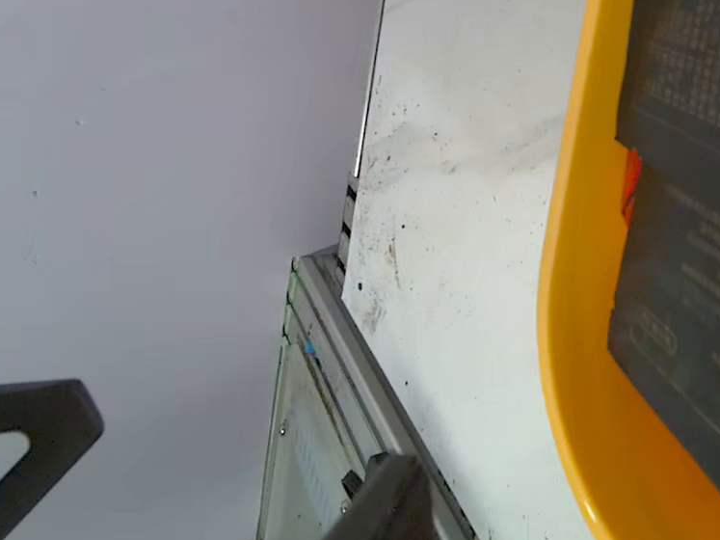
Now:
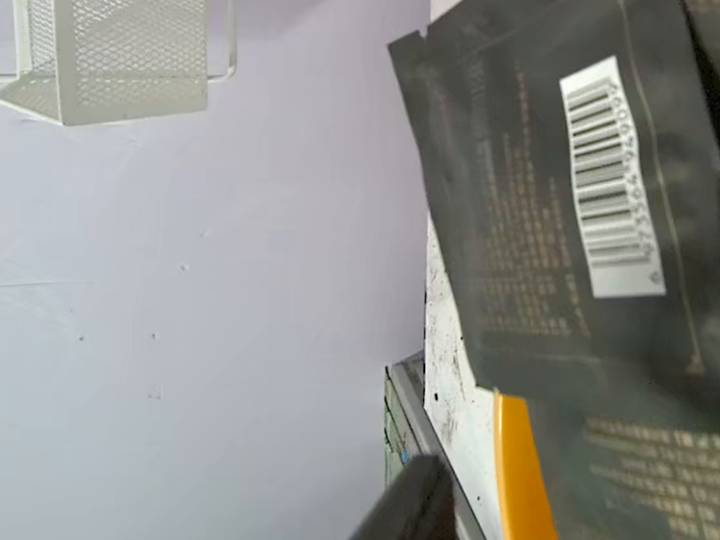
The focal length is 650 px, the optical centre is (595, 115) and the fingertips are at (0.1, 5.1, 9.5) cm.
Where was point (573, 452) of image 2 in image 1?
[668, 245]
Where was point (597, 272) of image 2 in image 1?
out of view
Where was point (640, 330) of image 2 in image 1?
out of view
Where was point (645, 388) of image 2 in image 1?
out of view
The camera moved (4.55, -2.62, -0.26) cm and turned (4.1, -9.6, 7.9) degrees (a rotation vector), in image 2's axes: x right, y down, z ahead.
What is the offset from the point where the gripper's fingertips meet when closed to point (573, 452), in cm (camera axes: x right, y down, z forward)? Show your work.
Same point in image 1: (668, 245)
Lens distortion: small
Corrected for the turn = (668, 245) rotated by (-4.1, 9.6, -7.9) degrees = (805, 280)
Parallax in x = 805 - 573 = 232 px
Pixels from centre = 805 - 595 = 210 px
Depth = (focal length * move right - pixels from centre * move ahead) / parallax = (650 * 4.55 - 210 * (-0.26)) / 232 = (2957.5 - (-54.6)) / 232 = 3012.1 / 232 = 13.0 cm
Right of the camera ~ -0.4 cm
Down from the camera ~ 6.3 cm
From the fingertips = (right, down, depth) - fingertips = (-0.4, 6.3, 13.0) - (0.1, 5.1, 9.5) = (-0.5, 1.2, 3.5) cm
Between the fingers? no
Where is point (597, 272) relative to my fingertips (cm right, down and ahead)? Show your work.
Same point in image 1: out of view, so can't triangulate
Depth ~ 11.2 cm
Right of the camera ~ 0.0 cm
Down from the camera ~ 2.5 cm
From the fingertips = (right, down, depth) - fingertips = (0.0, 2.5, 11.2) - (0.1, 5.1, 9.5) = (-0.1, -2.6, 1.7) cm
Between the fingers? no
